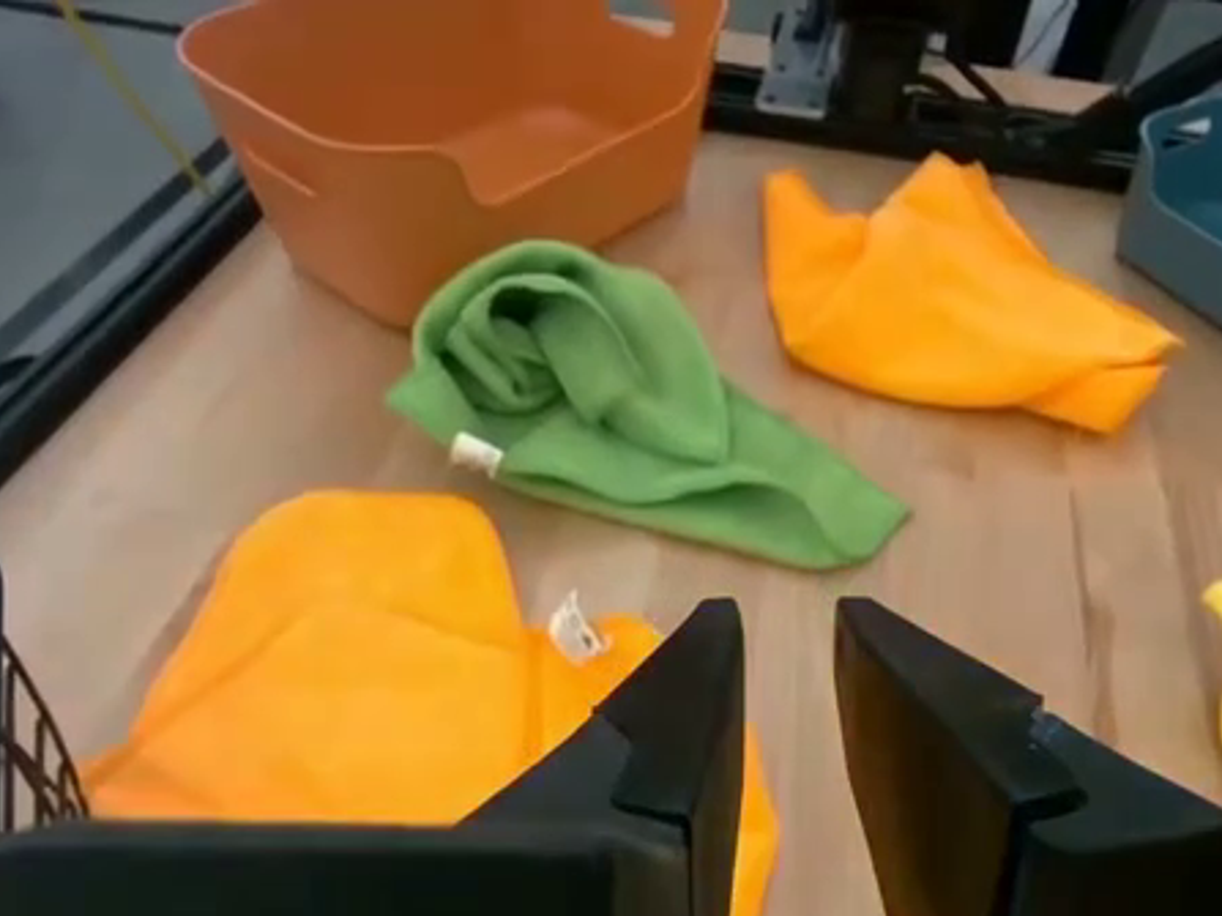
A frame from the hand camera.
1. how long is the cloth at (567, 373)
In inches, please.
about 9.0 in
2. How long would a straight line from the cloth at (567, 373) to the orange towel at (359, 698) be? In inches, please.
about 6.6 in
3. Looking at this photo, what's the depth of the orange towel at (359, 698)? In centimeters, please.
about 32.1 cm
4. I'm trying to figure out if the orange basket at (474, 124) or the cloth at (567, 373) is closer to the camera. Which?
the cloth
